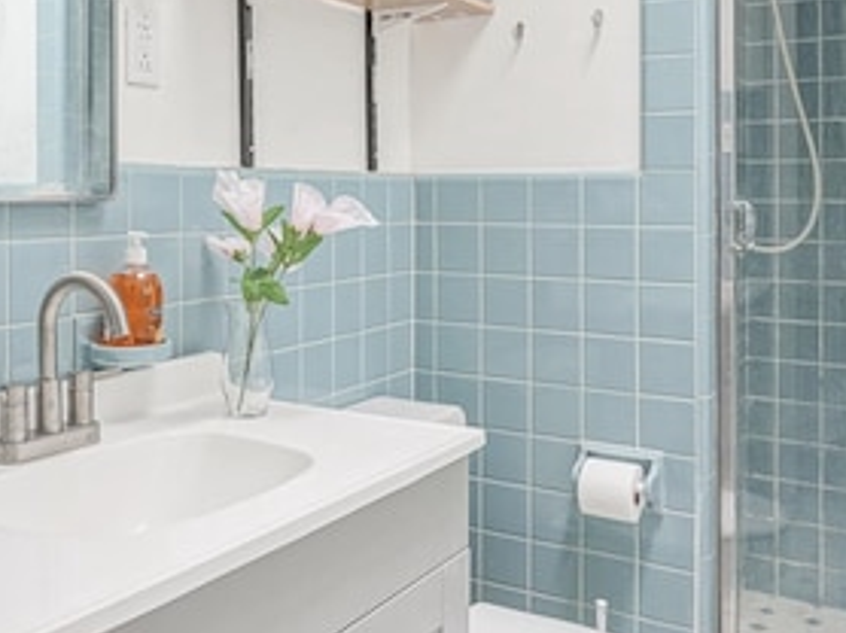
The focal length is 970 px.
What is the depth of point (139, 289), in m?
1.39
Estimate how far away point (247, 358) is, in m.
1.45
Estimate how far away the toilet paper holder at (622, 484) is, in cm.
191.8
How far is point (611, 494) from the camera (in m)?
1.86
